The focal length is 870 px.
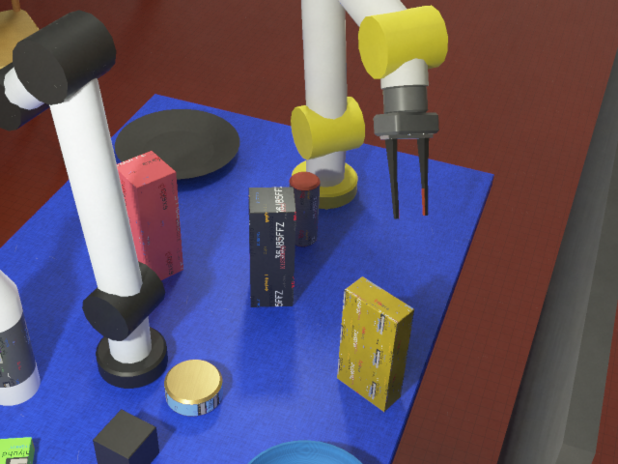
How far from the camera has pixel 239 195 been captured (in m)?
1.671

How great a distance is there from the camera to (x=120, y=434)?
1.166 m

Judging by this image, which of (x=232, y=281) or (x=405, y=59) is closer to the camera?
(x=405, y=59)

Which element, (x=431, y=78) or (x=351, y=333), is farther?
(x=431, y=78)

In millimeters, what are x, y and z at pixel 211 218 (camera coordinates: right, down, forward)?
(-180, -24, 1614)

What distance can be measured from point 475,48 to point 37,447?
3.372 metres

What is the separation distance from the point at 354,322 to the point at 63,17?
55.8cm

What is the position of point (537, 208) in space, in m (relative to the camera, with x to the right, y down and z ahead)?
(0.844, -0.087, 3.219)

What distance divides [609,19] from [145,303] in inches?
151.47

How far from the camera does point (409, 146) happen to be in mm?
3500

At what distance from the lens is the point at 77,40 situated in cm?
99.2

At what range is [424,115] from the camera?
1.357 metres

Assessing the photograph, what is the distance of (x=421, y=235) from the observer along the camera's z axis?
1.599 metres

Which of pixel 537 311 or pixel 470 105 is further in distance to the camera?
pixel 470 105

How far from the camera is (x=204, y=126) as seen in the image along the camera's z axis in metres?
1.831

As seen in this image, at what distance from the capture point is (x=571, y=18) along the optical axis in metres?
4.433

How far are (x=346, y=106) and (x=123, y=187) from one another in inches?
17.12
